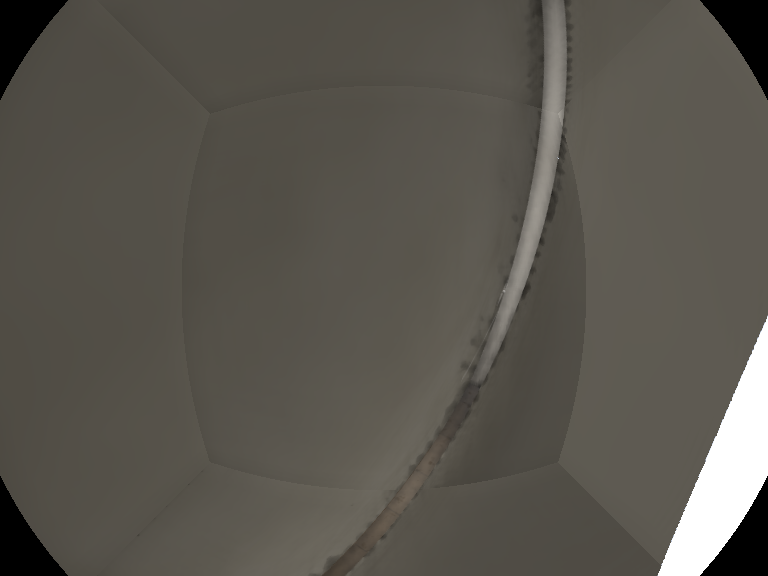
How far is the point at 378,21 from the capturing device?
0.254 feet

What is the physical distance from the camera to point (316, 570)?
523mm

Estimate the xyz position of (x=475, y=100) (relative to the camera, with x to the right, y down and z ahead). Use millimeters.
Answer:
(90, -184, 195)

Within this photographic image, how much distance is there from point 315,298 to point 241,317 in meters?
0.041

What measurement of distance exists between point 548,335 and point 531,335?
5.7 cm

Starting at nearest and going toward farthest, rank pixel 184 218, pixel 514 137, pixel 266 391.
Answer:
pixel 184 218 → pixel 266 391 → pixel 514 137

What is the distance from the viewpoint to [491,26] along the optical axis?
168mm

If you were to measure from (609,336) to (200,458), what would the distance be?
15.6 cm

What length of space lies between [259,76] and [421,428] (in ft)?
2.483

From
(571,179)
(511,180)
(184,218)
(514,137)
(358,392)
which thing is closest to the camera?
(184,218)

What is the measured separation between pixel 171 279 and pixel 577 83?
0.335 metres

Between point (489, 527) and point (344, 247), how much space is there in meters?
0.124

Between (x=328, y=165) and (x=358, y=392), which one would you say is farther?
(x=358, y=392)

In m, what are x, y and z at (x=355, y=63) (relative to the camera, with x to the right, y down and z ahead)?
(-0.013, -0.099, 0.083)

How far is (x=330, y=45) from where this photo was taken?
0.069 m

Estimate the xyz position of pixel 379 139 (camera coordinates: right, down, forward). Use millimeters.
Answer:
(-2, -76, 117)

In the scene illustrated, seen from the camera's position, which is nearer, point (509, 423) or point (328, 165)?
point (509, 423)

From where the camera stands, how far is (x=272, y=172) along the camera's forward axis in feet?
0.261

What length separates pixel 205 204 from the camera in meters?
0.064

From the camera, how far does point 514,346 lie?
0.746 feet

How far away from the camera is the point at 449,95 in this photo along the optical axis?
0.507 feet

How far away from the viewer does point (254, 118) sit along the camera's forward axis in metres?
0.064

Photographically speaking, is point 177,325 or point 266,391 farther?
point 266,391
